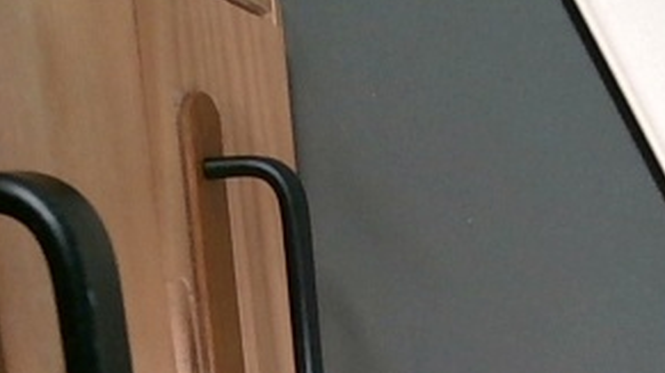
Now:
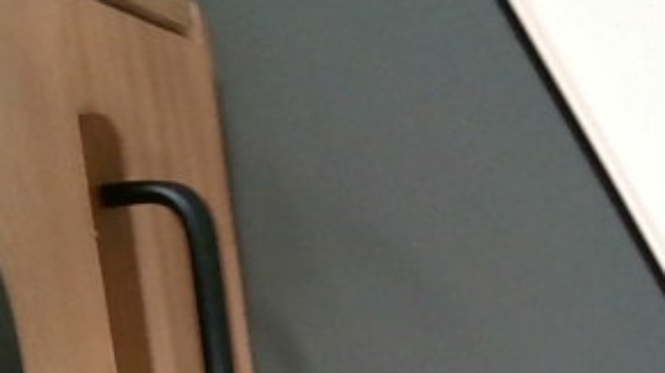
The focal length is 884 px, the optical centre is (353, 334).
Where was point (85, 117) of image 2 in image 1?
[193, 96]
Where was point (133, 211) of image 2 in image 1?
[228, 184]
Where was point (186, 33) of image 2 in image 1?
[265, 15]
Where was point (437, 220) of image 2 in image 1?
[492, 199]
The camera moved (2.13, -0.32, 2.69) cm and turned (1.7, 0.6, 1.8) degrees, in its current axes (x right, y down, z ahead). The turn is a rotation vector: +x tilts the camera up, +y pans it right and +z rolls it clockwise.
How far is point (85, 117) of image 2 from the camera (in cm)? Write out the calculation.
In image 1: (193, 96)
Lens distortion: small
Without the rotation = (193, 96) rotated by (-1.7, -0.6, -1.8) degrees = (178, 129)
Disparity in x = 178 - 85 = 93 px
Pixels from centre = 178 - 353 = -175 px
Depth = (focal length * move right - pixels from centre * move ahead) / disparity = (884 * 2.13 - (-175) * 2.69) / 93 = (1882.92 - (-470.75)) / 93 = 2353.67 / 93 = 25.3 cm
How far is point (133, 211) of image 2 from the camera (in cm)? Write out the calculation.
In image 1: (228, 184)
Lens distortion: small
Without the rotation = (228, 184) rotated by (-1.7, -0.6, -1.8) degrees = (215, 215)
Disparity in x = 215 - 133 = 82 px
Pixels from centre = 215 - 353 = -138 px
Depth = (focal length * move right - pixels from centre * move ahead) / disparity = (884 * 2.13 - (-138) * 2.69) / 82 = (1882.92 - (-371.22)) / 82 = 2254.14 / 82 = 27.5 cm
